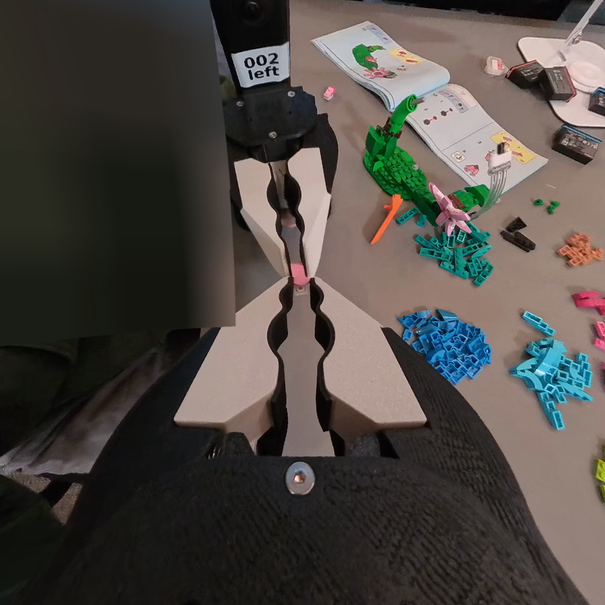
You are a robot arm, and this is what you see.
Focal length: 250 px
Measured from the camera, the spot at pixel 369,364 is 8.0 cm away.
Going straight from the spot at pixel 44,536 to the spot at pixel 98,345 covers 13.3 cm.
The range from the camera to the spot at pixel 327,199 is 17.4 cm.
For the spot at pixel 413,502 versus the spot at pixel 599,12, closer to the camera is the spot at pixel 413,502.
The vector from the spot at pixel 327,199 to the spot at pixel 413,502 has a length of 16.6 cm.
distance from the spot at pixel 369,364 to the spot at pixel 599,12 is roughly 109.6 cm
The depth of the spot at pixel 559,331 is 26.9 cm.
